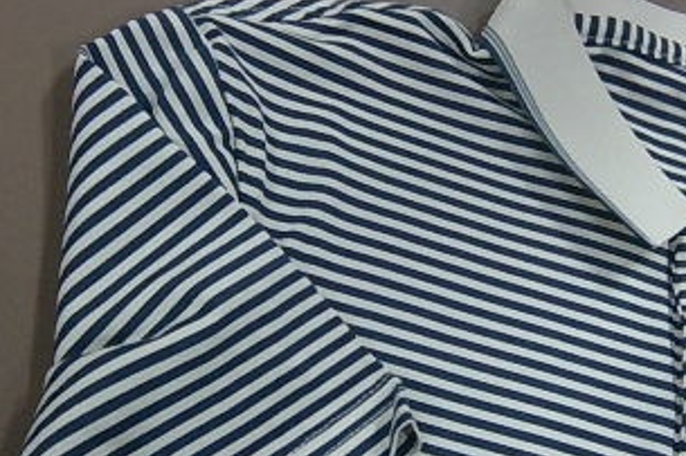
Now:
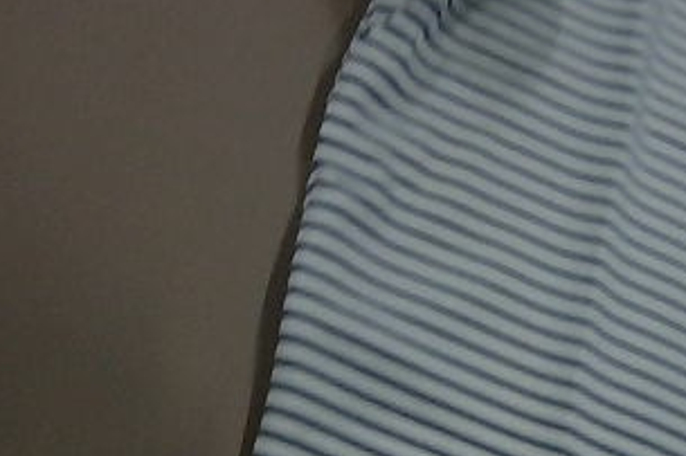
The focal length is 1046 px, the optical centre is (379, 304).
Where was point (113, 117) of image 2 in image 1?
out of view
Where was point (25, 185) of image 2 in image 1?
out of view
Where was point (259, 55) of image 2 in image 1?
out of view
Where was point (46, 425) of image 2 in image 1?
out of view
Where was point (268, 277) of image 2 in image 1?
out of view
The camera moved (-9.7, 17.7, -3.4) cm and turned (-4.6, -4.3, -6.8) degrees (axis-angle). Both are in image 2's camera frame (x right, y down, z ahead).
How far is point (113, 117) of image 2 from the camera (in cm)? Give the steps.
In image 1: out of view, so can't triangulate
Depth ≈ 25.9 cm
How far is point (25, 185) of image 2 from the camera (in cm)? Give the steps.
In image 1: out of view, so can't triangulate
Depth ≈ 24.9 cm
